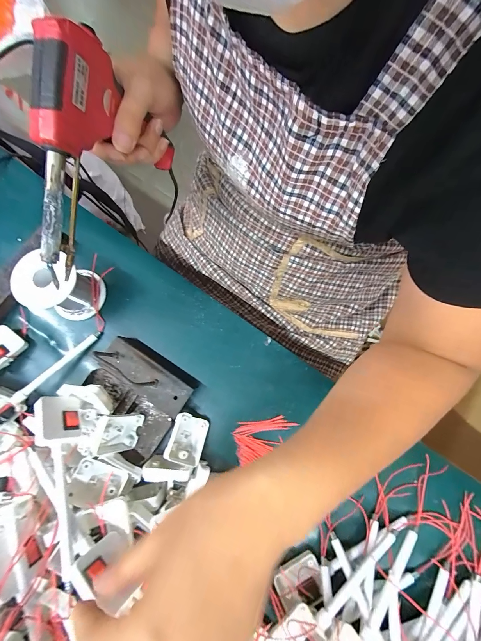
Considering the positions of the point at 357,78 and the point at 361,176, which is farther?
the point at 361,176

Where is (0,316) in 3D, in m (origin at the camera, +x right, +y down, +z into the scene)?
(-0.293, -0.005, 0.327)

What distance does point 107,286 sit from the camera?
0.341 meters

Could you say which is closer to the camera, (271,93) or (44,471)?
(271,93)

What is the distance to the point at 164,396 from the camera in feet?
0.966

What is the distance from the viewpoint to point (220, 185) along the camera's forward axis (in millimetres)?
356

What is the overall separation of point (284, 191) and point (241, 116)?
0.072 meters

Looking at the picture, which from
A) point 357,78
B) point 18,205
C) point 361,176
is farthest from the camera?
point 18,205

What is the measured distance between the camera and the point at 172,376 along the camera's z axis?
0.986ft

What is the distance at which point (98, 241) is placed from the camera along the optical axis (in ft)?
1.084

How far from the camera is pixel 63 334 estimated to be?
0.331 meters

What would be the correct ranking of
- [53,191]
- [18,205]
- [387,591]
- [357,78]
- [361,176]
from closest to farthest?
[357,78] → [361,176] → [53,191] → [387,591] → [18,205]

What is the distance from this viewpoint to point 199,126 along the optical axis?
0.254 m

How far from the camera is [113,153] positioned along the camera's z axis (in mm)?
248

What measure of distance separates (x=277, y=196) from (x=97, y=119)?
16.1 cm

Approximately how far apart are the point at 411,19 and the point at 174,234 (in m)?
0.390

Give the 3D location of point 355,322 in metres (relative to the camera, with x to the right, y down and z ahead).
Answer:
(0.176, 0.003, 0.411)

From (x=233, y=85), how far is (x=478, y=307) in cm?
24.4

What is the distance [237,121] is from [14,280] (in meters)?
0.268

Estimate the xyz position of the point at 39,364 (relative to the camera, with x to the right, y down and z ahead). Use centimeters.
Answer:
(-24.7, 5.4, 32.9)

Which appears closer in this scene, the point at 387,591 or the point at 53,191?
the point at 53,191

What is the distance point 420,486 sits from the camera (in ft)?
0.956

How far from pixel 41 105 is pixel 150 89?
93 millimetres
